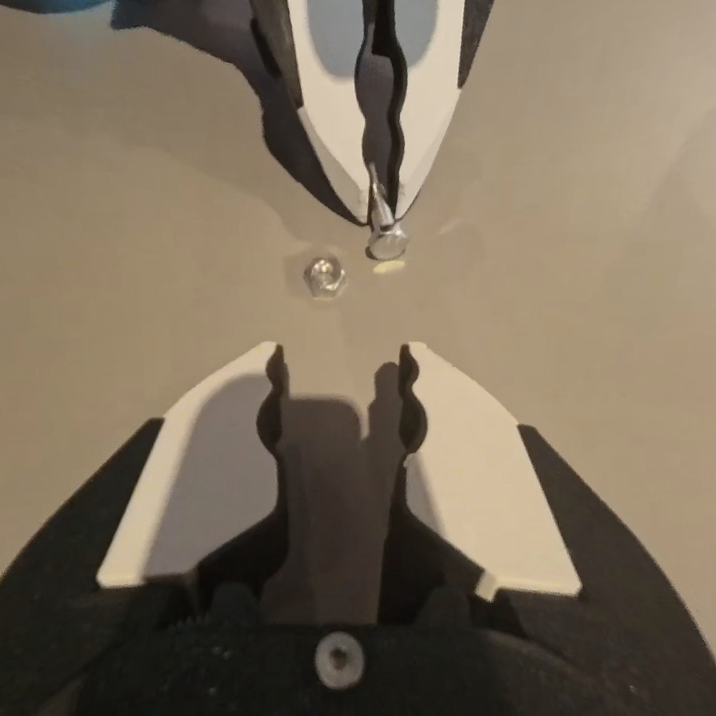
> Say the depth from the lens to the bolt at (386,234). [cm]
18.7 cm
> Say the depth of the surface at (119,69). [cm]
24.8 cm
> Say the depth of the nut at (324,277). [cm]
19.4 cm
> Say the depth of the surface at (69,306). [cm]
19.0 cm
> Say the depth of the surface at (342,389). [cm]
17.6 cm
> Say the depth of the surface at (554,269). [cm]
19.9 cm
